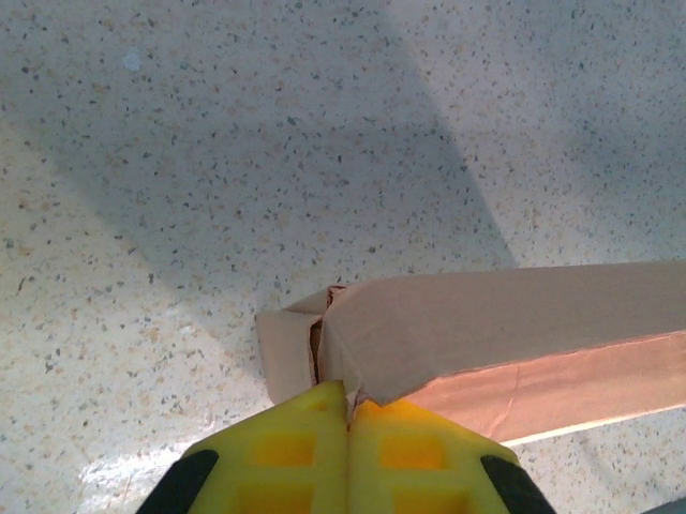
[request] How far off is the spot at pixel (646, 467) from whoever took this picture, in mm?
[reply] about 269 mm
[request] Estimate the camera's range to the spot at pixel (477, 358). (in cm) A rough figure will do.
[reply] about 9 cm
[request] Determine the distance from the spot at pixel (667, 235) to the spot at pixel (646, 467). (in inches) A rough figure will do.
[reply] about 6 in
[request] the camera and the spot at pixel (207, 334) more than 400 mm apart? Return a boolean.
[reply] false
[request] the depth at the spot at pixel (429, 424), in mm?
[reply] about 72 mm
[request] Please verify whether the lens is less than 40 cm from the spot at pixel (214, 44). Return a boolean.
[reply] true
